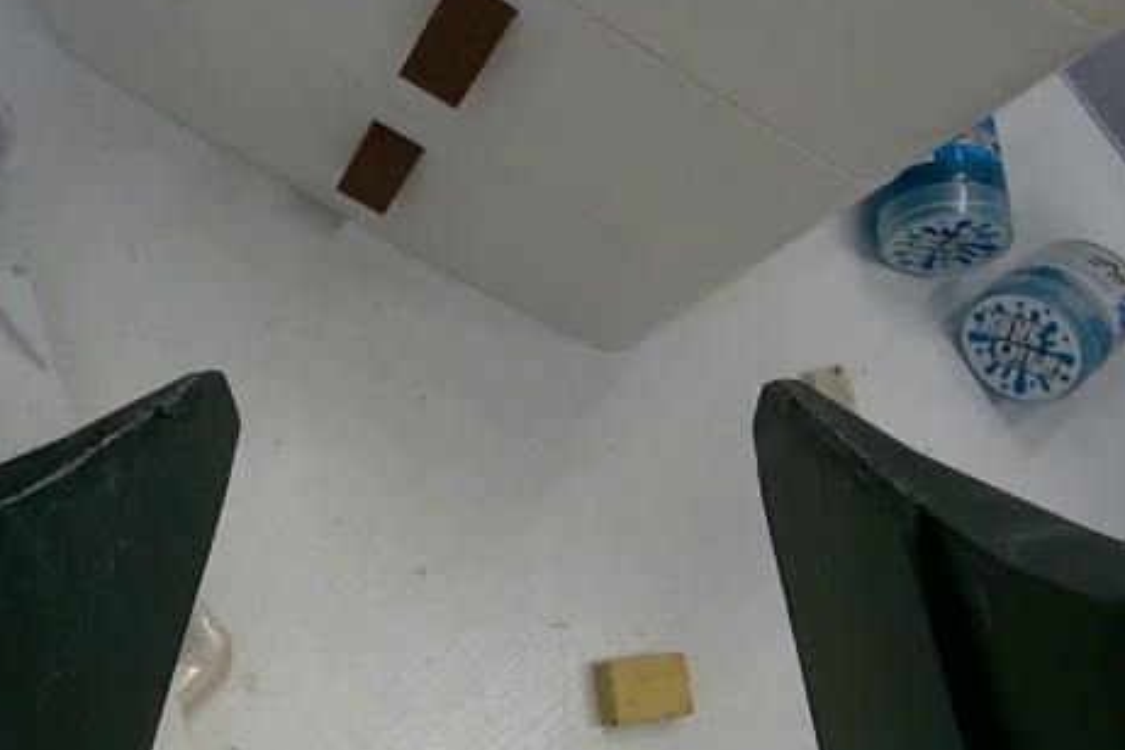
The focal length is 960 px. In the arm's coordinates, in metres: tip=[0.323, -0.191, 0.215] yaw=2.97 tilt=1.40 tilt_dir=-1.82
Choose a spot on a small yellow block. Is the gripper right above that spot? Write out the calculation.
Small yellow block: at (644, 690)
Spot straight below the gripper: (251, 606)
Error right in the image ≈ 0.140 m
Error up in the image ≈ -0.019 m
Image right, in the arm's axes = (cos(yaw), sin(yaw)) = (cos(2.97), sin(2.97)) = (-0.985, 0.171)
Image up, in the arm's axes = (-sin(yaw), cos(yaw)) = (-0.171, -0.985)
Move = error right * image right + error up * image up = 0.140 * (-0.985, 0.171) + (-0.019) * (-0.171, -0.985) = (-0.135, 0.043) m
Goal = tip + move = (0.323, -0.191) + (-0.135, 0.043) = (0.188, -0.148) m
Distance to move = sqrt((-0.135)^2 + 0.043^2) = 0.142 m
Lined up (within 0.02 m)? 0.142 >= 0.02, so no
